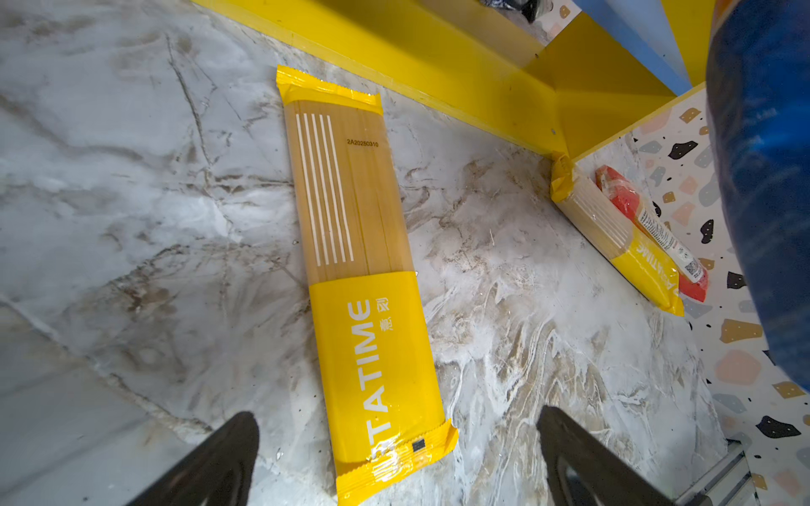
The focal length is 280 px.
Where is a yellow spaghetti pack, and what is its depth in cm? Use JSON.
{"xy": [392, 433], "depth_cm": 18.5}
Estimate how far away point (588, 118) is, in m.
0.398
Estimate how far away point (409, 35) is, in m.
0.304
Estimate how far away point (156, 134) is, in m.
0.178
